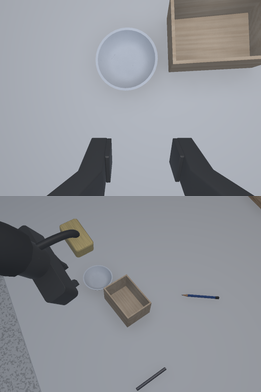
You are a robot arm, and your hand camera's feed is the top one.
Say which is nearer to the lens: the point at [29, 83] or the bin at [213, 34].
The bin at [213, 34].
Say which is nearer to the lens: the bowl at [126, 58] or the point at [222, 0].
The point at [222, 0].
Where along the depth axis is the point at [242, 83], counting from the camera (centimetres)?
20.9 centimetres.
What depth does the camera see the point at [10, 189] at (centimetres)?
25.2 centimetres.
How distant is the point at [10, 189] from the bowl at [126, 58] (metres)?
0.257 metres.
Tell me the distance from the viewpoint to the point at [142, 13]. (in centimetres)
22.6 centimetres.
